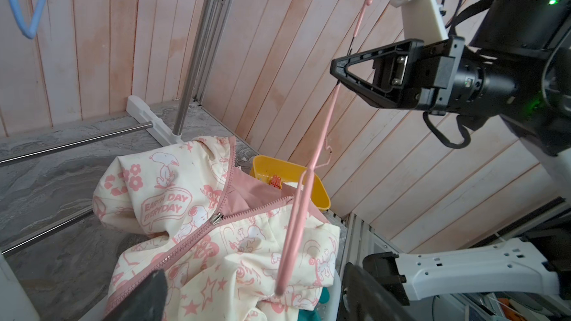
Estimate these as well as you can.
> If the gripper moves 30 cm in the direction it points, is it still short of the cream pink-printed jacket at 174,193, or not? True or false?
False
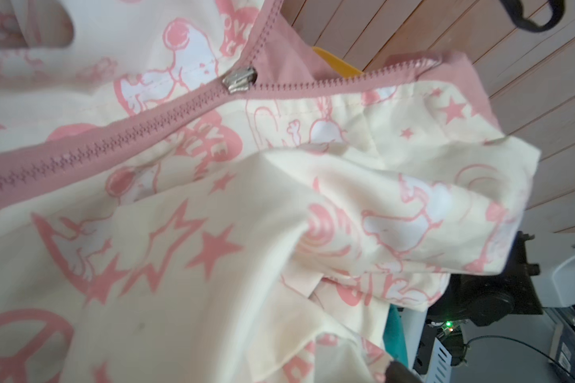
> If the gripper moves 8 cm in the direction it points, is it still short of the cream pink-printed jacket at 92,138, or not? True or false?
False
